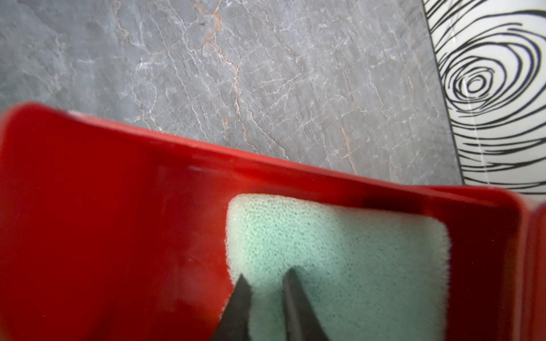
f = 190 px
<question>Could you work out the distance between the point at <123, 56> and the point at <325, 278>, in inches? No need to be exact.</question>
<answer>It's about 9 inches.</answer>
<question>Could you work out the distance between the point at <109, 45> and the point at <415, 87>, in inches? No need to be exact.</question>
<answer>It's about 14 inches.</answer>
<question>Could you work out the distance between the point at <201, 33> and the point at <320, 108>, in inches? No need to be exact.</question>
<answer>It's about 5 inches.</answer>
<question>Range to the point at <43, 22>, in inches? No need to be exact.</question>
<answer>I'd estimate 6 inches.</answer>
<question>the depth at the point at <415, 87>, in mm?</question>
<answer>That's 254 millimetres.</answer>
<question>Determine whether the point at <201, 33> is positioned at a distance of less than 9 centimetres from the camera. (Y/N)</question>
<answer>N.</answer>
